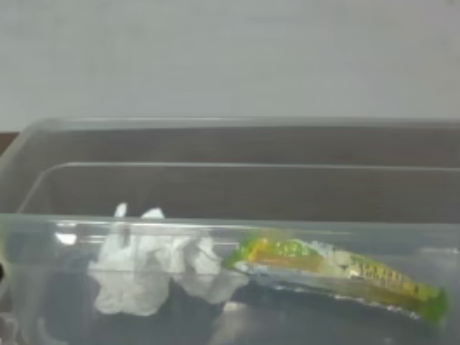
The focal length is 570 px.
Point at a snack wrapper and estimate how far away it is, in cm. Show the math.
Location: (287, 264)
Opposite edges: (333, 295), (344, 249)
Size in the image = √((344 − 333)² + (295 − 249)²) = 47 px
Real size ≈ 2.5 cm
Distance = focal length × real size / size in the image = 570 × 2.5 / 47 = 30.3 cm
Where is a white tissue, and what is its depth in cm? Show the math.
Location: (143, 259)
Opposite edges: (89, 267), (245, 275)
Size in the image = √((245 − 89)² + (275 − 267)²) = 156 px
Real size ≈ 8.0 cm
Distance = focal length × real size / size in the image = 570 × 8.0 / 156 = 29.2 cm
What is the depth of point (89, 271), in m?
0.295
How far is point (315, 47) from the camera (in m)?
0.567
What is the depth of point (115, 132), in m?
0.374
